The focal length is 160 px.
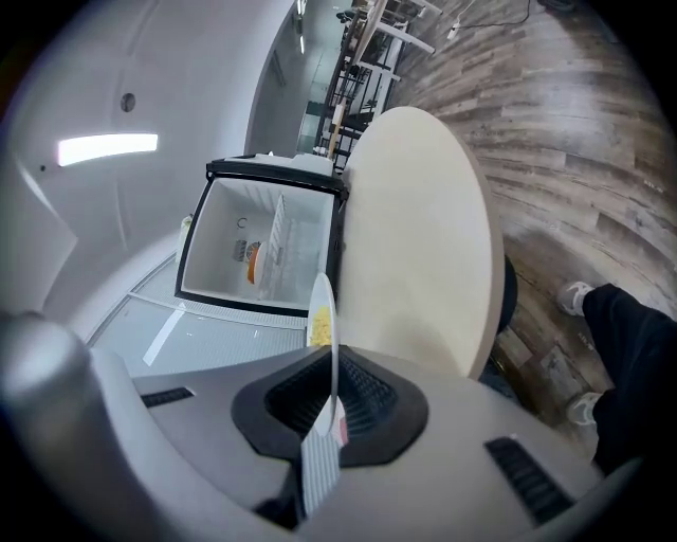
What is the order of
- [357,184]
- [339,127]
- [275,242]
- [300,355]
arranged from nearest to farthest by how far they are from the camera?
[300,355]
[357,184]
[275,242]
[339,127]

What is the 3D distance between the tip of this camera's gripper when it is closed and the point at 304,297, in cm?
55.2

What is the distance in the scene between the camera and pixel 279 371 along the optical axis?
0.069 m

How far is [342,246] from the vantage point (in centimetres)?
50.5

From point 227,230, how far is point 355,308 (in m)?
0.605

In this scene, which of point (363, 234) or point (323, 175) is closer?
point (363, 234)

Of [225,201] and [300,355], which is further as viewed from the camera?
[225,201]

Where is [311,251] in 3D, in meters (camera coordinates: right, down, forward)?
(-0.115, -0.081, 0.675)

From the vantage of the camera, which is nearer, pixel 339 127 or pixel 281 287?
pixel 281 287

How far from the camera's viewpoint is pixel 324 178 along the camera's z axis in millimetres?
473

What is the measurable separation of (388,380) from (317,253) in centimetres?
63.3

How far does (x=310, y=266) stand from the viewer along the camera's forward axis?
0.665 metres

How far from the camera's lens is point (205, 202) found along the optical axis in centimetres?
40.5

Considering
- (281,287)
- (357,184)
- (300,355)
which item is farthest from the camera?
(281,287)

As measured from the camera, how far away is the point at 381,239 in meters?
0.273

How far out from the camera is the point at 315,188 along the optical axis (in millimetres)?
501

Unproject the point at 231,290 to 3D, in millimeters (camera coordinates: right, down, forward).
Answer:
(-427, 80, 566)

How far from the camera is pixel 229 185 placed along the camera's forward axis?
455mm

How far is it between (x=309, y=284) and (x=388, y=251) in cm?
46.3

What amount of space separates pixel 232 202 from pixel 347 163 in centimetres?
50.6

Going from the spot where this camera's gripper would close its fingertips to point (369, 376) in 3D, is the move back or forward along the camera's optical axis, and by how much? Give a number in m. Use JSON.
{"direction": "back", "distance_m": 0.034}

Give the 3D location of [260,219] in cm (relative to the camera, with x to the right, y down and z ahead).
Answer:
(-33.9, -22.2, 64.2)

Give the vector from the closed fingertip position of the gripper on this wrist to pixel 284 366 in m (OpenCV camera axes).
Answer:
(-0.022, -0.002, -0.032)

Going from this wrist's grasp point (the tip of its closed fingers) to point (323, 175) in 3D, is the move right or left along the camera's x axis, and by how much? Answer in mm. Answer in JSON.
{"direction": "left", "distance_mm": 42}

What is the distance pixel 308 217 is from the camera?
2.148ft

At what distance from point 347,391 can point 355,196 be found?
46.1 cm

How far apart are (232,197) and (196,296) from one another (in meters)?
0.387
